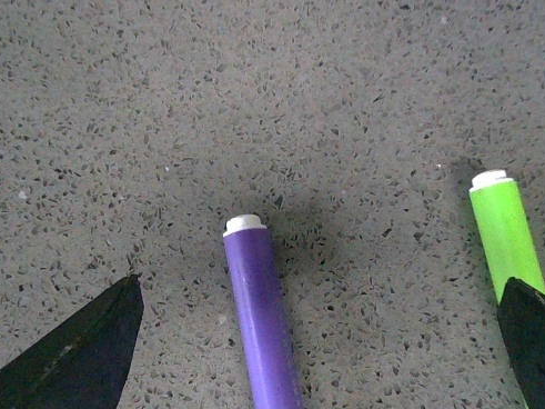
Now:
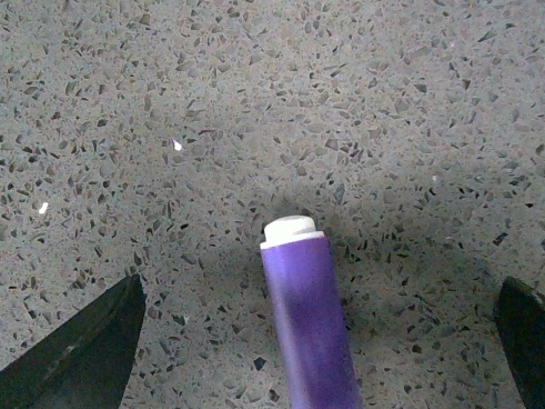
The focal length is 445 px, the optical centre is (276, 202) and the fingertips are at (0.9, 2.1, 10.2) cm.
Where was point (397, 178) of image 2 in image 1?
[318, 191]
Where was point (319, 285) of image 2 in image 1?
[263, 261]
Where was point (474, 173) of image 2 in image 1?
[370, 189]
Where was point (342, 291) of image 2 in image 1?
[280, 269]
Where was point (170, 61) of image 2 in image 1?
[163, 110]
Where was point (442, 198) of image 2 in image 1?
[348, 205]
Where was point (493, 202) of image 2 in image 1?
[382, 208]
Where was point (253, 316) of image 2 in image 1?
[218, 286]
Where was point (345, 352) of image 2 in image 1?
[280, 307]
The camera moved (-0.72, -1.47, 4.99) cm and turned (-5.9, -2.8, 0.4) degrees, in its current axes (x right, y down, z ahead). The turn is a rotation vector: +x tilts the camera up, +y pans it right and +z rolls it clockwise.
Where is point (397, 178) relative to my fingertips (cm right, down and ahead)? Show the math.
Match in image 1: (318, 191)
Lens distortion: small
Without the rotation = (318, 191) rotated by (5.9, 2.8, -0.4) degrees = (340, 144)
Shift in x = 340 - 397 = -57 px
Pixels from centre = 340 - 276 = 64 px
Depth = (focal length * move right - pixels from centre * move ahead) / shift = (445 * (-0.72) - 64 * 4.99) / (-57) = (-320.4 - 319.36) / (-57) = -639.76 / (-57) = 11.2 cm
Right of the camera = (x - centre x) * depth / focal length = (397 - 276) * 11.2 / 445 = 3.0 cm
Down from the camera = (y - centre y) * depth / focal length = (178 - 202) * 11.2 / 445 = -0.6 cm
Offset = (right, down, depth) - fingertips = (3.0, -0.6, 11.2) - (0.9, 2.1, 10.2) = (2.1, -2.7, 1.0) cm
Between the fingers? no
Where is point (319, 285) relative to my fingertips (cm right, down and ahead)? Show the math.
Match in image 1: (263, 261)
Lens distortion: small
Without the rotation = (263, 261) rotated by (5.9, 2.8, -0.4) degrees = (285, 215)
Shift in y = 215 - 285 = -70 px
Pixels from centre = 215 - 202 = 13 px
Depth = (focal length * move down - pixels from centre * move ahead) / shift = (445 * (-1.47) - 13 * 4.99) / (-70) = (-654.15 - 64.87) / (-70) = -719.02 / (-70) = 10.3 cm
Right of the camera = (x - centre x) * depth / focal length = (319 - 276) * 10.3 / 445 = 1.0 cm
Down from the camera = (y - centre y) * depth / focal length = (285 - 202) * 10.3 / 445 = 1.9 cm
Offset = (right, down, depth) - fingertips = (1.0, 1.9, 10.3) - (0.9, 2.1, 10.2) = (0.1, -0.2, 0.1) cm
Between the fingers? yes
